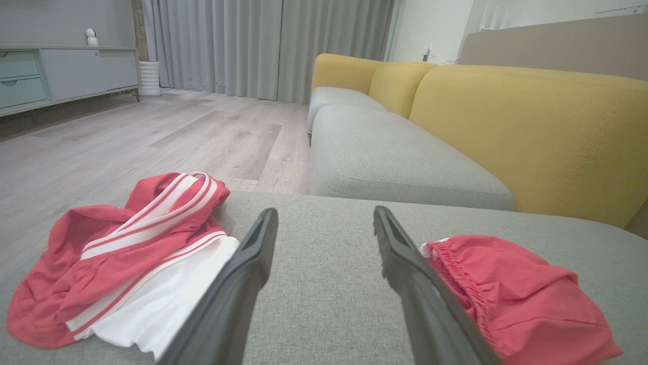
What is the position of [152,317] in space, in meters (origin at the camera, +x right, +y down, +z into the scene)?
(-0.137, 0.099, 0.193)

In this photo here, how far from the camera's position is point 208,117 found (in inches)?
89.26

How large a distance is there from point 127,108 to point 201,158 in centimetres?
143.3

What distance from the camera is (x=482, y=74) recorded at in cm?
100.9

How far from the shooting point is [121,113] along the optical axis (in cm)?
205.3

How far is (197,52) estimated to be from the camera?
3.255m

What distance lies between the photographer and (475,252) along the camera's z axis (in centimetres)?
26.6

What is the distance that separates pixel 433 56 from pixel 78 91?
2.758 metres

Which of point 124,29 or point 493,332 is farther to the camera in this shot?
point 124,29

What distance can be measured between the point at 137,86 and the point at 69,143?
1.342 m

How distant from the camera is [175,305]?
19.8cm

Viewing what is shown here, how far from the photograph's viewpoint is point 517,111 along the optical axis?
2.554 ft

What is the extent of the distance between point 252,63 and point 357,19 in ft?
4.973

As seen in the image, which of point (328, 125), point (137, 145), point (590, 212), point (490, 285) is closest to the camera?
point (490, 285)

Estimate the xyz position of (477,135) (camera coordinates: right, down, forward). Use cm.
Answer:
(59.6, -22.5, 95.0)

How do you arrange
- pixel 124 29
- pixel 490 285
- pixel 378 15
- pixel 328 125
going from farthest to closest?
pixel 378 15 > pixel 124 29 > pixel 328 125 > pixel 490 285

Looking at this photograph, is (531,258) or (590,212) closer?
(531,258)

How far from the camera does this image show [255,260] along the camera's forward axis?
79mm

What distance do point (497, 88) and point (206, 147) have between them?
1.568m

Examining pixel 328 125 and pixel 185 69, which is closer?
pixel 328 125

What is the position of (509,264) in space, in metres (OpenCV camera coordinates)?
(0.186, 0.071, 0.242)

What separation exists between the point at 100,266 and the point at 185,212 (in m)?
0.087

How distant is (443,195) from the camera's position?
0.660 meters
